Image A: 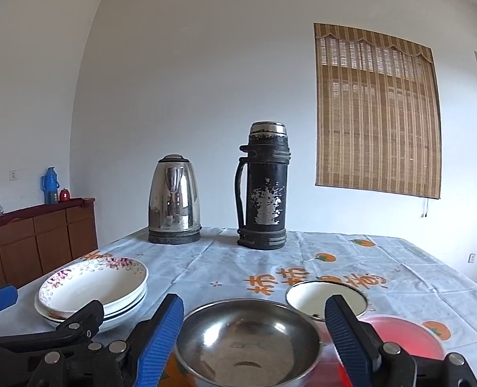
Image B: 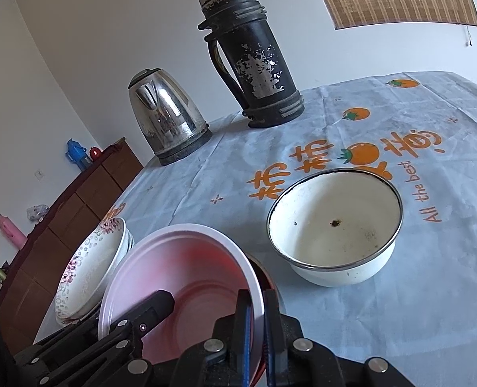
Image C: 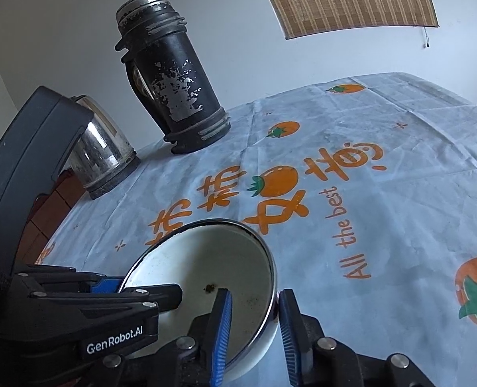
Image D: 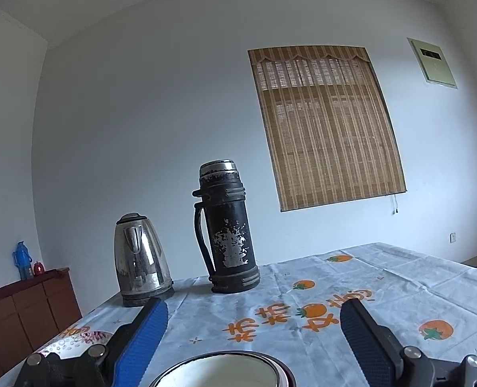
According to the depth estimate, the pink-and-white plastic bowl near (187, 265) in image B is 0.16m from the camera.
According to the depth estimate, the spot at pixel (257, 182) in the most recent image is 1.89m from the camera.
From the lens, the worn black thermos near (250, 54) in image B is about 0.41m away.
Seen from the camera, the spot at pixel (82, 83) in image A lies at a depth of 2.22m.
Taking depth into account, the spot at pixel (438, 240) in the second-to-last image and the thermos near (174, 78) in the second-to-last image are 0.42m apart.
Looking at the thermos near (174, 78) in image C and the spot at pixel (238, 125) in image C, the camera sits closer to the thermos near (174, 78) in image C.
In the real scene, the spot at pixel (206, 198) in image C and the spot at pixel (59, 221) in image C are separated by 2.14m, point to point.
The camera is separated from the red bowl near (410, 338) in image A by 0.17m.
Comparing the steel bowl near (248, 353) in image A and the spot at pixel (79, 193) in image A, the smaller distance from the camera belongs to the steel bowl near (248, 353) in image A.
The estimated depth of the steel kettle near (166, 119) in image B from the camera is 0.56m.
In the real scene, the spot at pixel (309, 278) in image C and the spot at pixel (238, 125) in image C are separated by 0.38m, point to point.
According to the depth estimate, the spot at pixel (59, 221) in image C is 1.74m from the camera.
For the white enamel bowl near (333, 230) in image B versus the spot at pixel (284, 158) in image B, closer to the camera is the white enamel bowl near (333, 230) in image B.
